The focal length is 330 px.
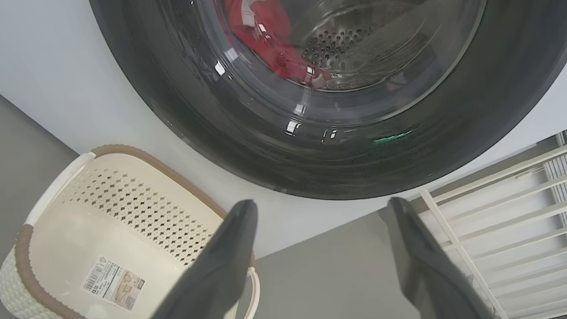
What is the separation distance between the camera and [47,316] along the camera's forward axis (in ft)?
1.068

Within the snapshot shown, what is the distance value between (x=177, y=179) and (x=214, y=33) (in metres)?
0.226

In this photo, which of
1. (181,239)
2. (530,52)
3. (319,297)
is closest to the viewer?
(530,52)

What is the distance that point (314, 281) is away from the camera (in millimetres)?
899

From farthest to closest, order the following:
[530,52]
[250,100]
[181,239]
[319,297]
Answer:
[319,297]
[181,239]
[250,100]
[530,52]

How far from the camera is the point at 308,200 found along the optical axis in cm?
51.4

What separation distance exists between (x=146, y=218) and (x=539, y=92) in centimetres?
56.5

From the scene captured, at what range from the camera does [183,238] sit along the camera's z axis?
1.874 feet

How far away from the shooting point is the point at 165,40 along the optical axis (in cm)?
35.1

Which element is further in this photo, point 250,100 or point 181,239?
point 181,239

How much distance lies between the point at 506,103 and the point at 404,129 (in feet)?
0.369

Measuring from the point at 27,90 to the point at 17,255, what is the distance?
257 millimetres

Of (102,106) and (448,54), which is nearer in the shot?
(448,54)

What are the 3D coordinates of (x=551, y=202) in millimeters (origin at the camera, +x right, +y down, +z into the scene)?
(1176, 193, 1307)

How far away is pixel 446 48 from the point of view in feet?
1.149

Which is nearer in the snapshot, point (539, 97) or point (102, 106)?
point (539, 97)

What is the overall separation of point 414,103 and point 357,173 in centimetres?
11.1

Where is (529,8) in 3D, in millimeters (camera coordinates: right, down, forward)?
(234, -145, 281)

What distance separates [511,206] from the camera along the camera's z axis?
1363mm

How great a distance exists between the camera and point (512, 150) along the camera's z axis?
404mm

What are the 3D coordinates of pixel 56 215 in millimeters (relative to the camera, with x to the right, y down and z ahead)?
(-315, 78, 484)

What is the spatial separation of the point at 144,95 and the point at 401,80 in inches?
12.21

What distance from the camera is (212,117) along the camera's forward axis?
15.73 inches
